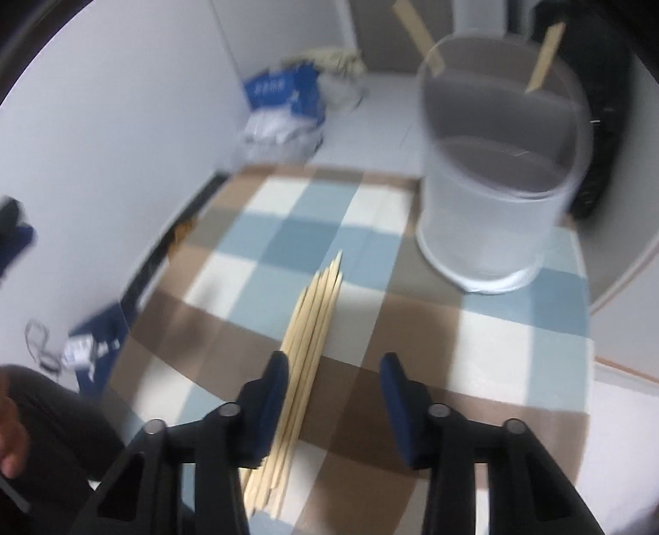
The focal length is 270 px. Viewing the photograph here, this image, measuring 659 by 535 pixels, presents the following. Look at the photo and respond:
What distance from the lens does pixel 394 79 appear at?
1519 millimetres

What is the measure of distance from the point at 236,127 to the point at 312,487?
1191 mm

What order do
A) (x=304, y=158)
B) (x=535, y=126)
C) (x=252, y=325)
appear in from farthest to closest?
(x=304, y=158) > (x=252, y=325) > (x=535, y=126)

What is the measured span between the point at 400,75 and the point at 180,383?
2205 mm

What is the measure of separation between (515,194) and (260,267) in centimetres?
19.2

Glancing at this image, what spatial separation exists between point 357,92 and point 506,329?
1.433 metres

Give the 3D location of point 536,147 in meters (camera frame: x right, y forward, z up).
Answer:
(0.120, 0.107, 0.074)

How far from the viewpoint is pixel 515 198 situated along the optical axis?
0.098m

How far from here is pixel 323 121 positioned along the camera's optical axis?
115.2 cm

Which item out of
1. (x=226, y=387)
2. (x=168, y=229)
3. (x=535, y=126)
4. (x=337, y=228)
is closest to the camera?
(x=535, y=126)

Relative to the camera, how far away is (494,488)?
0.045 metres

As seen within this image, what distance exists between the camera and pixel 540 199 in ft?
0.305

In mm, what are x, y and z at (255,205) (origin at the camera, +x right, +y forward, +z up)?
(-79, 270, 67)

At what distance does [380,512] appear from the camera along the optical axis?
0.341 feet

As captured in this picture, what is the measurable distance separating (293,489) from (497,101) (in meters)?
0.262

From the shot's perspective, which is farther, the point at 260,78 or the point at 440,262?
the point at 260,78

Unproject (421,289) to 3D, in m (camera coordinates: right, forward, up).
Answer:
(0.068, 0.187, -0.016)

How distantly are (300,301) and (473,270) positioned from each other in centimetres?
12.5

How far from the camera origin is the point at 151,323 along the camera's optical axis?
20.1cm

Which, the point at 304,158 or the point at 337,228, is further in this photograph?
the point at 304,158

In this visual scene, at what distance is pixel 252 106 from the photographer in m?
0.993

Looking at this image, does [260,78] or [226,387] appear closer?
[226,387]

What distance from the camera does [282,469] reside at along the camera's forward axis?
0.123 metres
